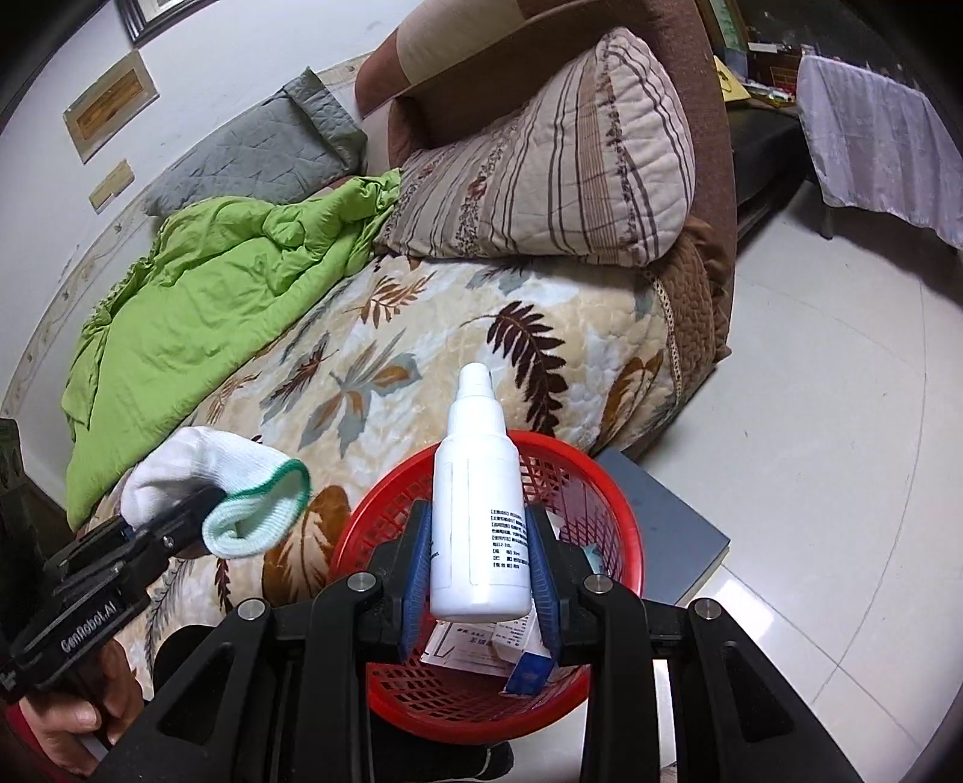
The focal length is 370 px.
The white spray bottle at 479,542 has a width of 28 millimetres.
